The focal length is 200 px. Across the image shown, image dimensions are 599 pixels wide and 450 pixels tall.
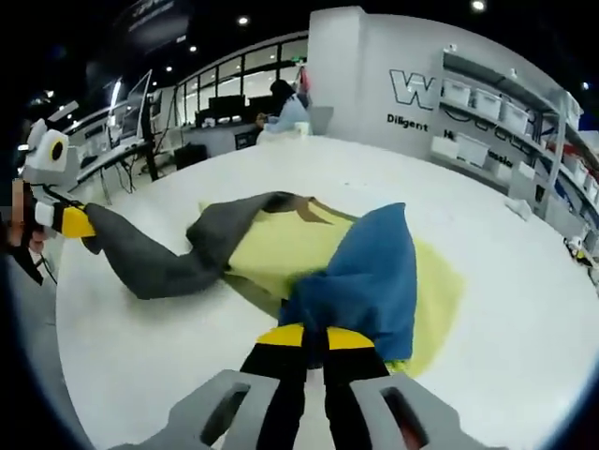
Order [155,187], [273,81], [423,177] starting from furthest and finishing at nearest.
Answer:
1. [273,81]
2. [423,177]
3. [155,187]

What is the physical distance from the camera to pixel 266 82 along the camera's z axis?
297.6 centimetres

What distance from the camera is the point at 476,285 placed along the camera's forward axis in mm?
181

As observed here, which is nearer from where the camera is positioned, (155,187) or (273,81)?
(155,187)

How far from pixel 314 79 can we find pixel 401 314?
2771 millimetres

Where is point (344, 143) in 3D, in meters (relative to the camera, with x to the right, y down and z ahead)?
(0.159, -0.417, 0.835)

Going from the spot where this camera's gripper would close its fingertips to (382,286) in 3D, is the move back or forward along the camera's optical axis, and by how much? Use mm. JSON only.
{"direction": "back", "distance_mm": 20}

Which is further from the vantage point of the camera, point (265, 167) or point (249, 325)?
point (265, 167)

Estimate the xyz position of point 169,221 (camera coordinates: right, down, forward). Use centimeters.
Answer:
(-23.0, -2.1, 26.6)

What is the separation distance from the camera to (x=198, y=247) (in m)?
0.183

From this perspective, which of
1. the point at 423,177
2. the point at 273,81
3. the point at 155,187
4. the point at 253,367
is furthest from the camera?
the point at 273,81

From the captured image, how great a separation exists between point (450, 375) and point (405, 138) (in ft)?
8.402

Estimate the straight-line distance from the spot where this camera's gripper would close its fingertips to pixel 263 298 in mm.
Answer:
69

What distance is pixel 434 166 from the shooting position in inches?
27.59

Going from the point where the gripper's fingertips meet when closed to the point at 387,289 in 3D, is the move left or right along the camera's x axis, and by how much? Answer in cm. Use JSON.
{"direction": "right", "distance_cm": 3.4}

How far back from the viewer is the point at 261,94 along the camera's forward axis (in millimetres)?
3164

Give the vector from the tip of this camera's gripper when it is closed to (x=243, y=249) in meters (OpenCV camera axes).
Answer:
(-0.074, -0.041, 0.052)

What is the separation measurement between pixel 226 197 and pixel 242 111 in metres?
2.764

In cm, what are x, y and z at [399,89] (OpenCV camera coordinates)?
(107.6, -175.6, 174.2)

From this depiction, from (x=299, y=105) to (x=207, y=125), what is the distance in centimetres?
123.1

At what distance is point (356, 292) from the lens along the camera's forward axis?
102mm

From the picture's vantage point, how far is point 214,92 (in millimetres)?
3636

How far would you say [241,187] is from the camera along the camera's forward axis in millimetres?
367

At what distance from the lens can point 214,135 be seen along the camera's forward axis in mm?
1885

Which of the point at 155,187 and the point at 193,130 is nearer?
the point at 155,187

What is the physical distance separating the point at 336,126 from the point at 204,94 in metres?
4.331

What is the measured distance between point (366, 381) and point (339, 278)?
5.9cm
